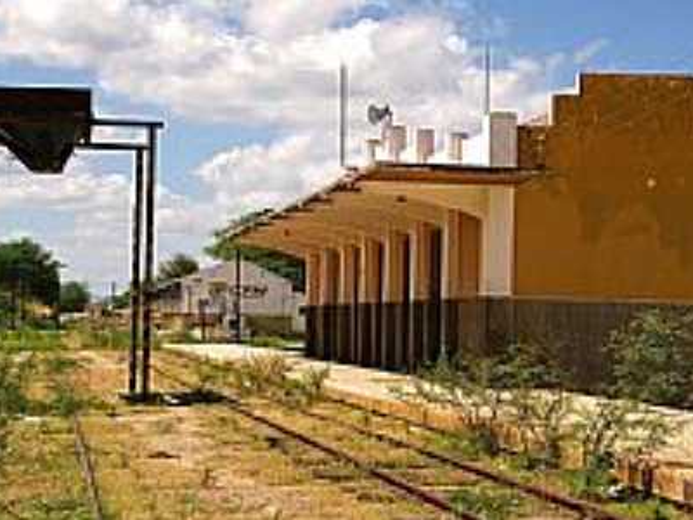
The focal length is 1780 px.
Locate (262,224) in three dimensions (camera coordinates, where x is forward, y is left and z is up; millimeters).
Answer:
(47413, 2235, 945)

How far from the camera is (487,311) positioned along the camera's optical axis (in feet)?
101

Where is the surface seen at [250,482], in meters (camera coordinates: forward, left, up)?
(15.84, 0.85, -1.98)

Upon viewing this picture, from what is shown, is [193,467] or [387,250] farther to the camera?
[387,250]

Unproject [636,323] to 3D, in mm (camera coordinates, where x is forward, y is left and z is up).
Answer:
(16166, -2641, -576)

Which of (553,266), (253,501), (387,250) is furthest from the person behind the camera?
(387,250)

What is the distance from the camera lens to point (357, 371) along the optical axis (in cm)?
3916

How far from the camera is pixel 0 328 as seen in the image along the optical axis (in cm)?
5291

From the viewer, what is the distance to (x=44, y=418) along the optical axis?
78.1ft

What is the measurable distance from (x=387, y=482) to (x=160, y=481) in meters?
2.01

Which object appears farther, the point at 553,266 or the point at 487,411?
the point at 553,266

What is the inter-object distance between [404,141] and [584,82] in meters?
8.07

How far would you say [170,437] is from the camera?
21.4 meters

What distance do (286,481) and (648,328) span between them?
11.5 ft

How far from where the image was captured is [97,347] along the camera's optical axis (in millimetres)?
60818

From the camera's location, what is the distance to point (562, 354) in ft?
97.6

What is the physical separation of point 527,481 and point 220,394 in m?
16.7

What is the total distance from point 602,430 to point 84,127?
540 inches

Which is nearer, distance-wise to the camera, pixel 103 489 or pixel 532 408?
pixel 103 489

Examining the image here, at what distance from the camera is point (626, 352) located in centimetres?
1583

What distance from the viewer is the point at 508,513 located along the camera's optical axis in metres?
13.1

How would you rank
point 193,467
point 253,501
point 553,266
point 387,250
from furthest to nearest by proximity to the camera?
point 387,250, point 553,266, point 193,467, point 253,501

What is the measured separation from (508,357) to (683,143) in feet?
31.9
